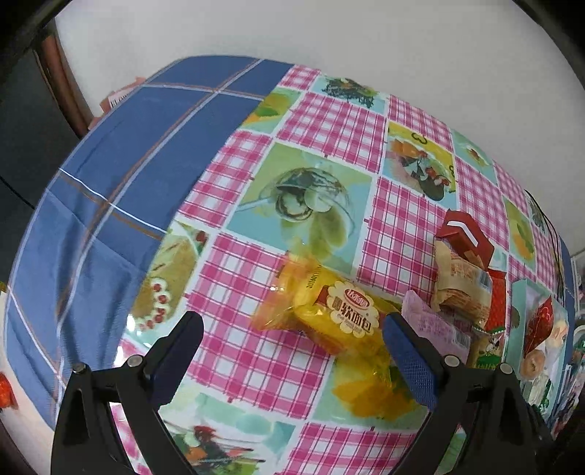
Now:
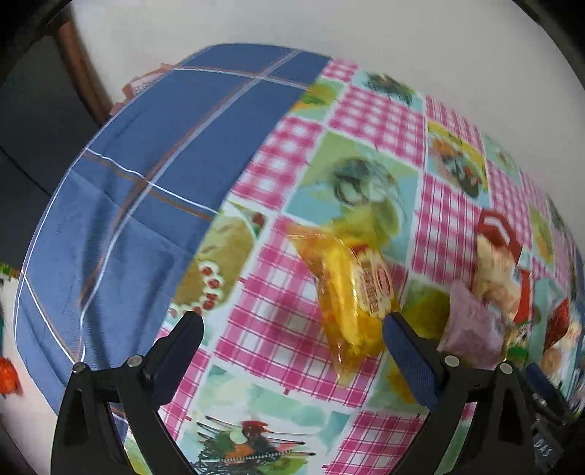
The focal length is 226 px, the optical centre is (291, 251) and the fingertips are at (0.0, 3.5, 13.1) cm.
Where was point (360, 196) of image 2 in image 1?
[303, 207]
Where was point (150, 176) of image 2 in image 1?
[112, 198]
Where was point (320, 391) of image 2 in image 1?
[262, 402]
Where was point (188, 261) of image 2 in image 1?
[141, 278]
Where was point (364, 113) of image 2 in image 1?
[317, 120]
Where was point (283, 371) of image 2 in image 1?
[225, 381]
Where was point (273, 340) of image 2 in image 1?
[215, 352]
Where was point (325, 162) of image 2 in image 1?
[269, 174]
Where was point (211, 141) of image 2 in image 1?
[165, 161]
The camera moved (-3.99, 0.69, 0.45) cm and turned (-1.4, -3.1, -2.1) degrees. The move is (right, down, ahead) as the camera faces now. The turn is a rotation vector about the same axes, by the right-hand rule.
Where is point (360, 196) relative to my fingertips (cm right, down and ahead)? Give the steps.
Same point in image 1: (303, 207)
Lens distortion: too large to triangulate
Depth ≈ 19.7 cm
Right of the camera ≈ 6.4 cm
Down from the camera ≈ -5.1 cm
Offset = (right, down, depth) − fingertips = (6.4, -5.1, 19.7) − (0.0, 3.5, 13.1) = (6.4, -8.6, 6.6) cm
Between the fingers? no
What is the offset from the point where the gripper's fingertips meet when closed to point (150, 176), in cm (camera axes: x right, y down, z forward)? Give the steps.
Same point in image 1: (112, 198)
Lens distortion: too large to triangulate
Depth ≈ 19.2 cm
Right of the camera ≈ -14.7 cm
Down from the camera ≈ -7.8 cm
Offset = (right, down, depth) − fingertips = (-14.7, -7.8, 19.2) − (0.0, 3.5, 13.1) = (-14.7, -11.3, 6.1) cm
Between the fingers? no
